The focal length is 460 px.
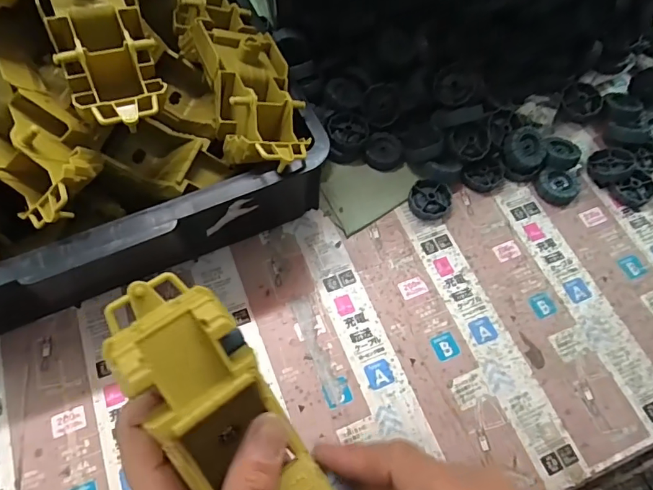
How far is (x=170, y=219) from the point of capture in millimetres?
303

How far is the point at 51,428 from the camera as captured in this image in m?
0.341

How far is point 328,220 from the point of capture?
424mm

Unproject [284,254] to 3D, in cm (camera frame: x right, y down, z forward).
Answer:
(-3.7, 0.9, 40.8)

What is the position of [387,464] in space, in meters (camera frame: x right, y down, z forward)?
(0.030, 0.109, 0.229)

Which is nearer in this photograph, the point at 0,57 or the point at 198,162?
the point at 0,57

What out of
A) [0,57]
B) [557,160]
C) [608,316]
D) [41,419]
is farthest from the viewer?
[557,160]

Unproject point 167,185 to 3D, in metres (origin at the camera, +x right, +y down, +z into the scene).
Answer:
(-0.117, -0.044, 0.338)

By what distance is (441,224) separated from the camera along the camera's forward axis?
42.6cm

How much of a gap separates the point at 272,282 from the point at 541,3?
39.1cm

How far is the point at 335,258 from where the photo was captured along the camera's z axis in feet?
1.341

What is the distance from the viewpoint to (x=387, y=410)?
1.157 feet

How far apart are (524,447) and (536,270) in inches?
5.89

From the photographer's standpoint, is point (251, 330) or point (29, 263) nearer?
point (29, 263)

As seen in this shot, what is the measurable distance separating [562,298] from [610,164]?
143mm

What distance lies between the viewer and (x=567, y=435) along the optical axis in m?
0.349

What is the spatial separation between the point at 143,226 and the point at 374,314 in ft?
0.639

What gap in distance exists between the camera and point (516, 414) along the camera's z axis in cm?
35.4

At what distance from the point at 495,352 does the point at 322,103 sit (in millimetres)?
276

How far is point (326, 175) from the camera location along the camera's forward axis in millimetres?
445

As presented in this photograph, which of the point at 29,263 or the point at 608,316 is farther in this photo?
the point at 608,316

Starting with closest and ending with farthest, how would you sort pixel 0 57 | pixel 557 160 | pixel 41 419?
pixel 0 57 < pixel 41 419 < pixel 557 160

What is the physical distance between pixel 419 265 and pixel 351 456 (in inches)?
7.92
